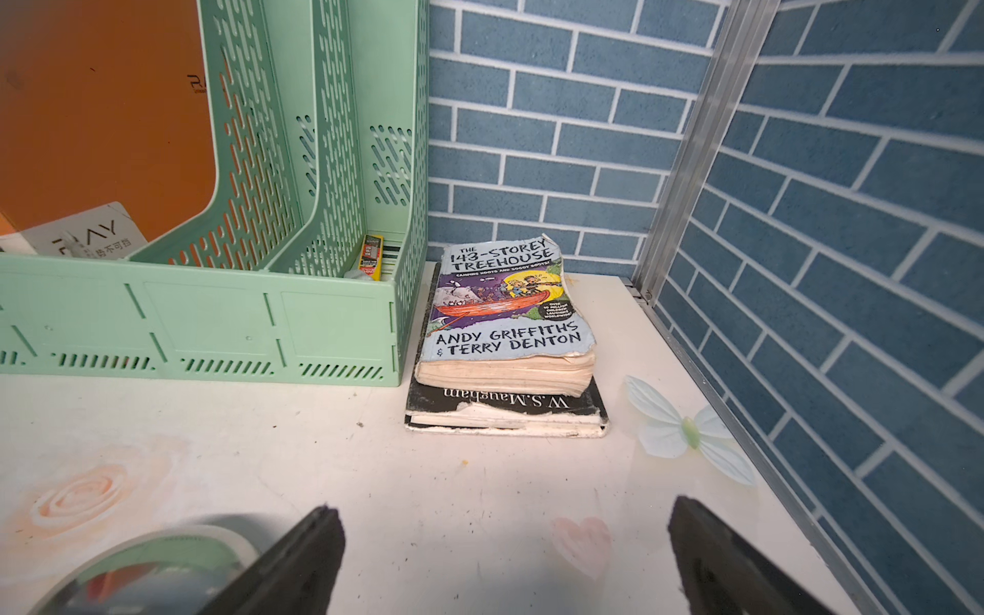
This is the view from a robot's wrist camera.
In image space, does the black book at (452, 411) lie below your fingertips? No.
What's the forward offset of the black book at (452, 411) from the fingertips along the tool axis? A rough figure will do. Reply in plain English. It's 13 centimetres.
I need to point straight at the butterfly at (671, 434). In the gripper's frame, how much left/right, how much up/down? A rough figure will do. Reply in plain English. You'd move 14 centimetres right and 12 centimetres down.
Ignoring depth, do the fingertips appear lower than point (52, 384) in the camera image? Yes.
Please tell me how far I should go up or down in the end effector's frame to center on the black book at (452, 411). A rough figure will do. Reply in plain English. Move the gripper 8 centimetres down.
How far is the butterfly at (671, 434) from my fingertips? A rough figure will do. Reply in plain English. I'd put it at 24 centimetres.
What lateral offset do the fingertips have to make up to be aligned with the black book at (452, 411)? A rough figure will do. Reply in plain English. Something like 3 centimetres left.
